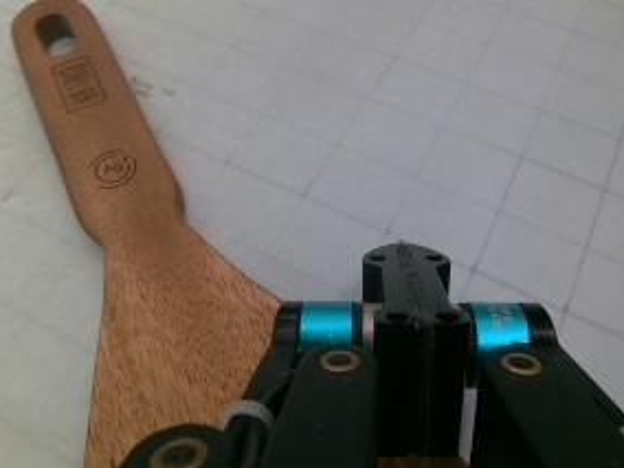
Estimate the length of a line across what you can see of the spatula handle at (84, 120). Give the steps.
Actual size ≈ 2.4 cm
Opposite edges: (49, 135), (135, 101)
Size in pixels = √((135 - 49)² + (135 - 101)²) = 92 px
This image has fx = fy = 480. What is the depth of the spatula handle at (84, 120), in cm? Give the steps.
Distance = focal length × actual size / size in pixels = 480 × 2.4 / 92 = 12.5 cm
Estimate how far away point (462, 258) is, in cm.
12.1
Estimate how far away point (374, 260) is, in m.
0.094
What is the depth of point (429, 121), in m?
0.140
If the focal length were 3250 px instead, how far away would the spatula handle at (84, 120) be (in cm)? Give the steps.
Distance = focal length × actual size / size in pixels = 3250 × 2.4 / 92 = 84.8 cm
